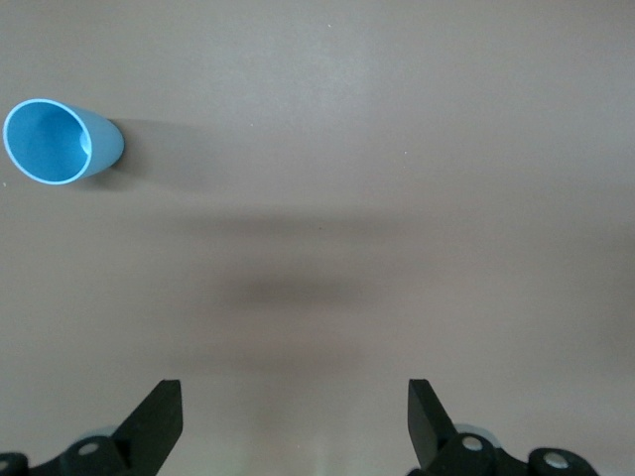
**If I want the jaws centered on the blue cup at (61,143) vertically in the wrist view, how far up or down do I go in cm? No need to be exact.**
up: 15 centimeters

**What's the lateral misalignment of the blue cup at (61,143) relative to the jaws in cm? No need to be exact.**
left: 28 centimeters

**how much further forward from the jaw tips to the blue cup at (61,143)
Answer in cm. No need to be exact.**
28 centimeters

